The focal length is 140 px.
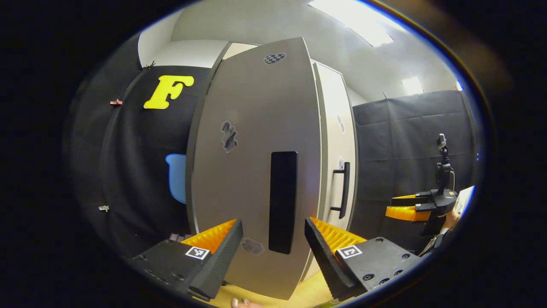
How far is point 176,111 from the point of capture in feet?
1.881

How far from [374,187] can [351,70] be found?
1.485 meters

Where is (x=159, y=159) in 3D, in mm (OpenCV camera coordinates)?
(-580, 23, 516)

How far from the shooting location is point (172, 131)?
1.841 ft

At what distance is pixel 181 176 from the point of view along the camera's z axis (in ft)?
1.874

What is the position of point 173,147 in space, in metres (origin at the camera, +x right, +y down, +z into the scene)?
(-0.510, -0.049, 0.562)

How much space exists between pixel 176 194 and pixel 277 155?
66.1 cm

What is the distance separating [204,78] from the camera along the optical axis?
658 mm

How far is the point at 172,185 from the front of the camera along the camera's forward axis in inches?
21.21

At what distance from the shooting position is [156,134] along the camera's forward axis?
51.4 centimetres

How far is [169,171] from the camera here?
0.541 meters

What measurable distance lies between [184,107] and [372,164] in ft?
4.277

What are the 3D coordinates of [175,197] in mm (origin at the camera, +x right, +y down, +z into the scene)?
(-498, 241, 540)

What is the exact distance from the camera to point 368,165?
2.761 ft

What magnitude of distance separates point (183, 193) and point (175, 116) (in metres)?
0.463

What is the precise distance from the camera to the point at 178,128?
58.0cm
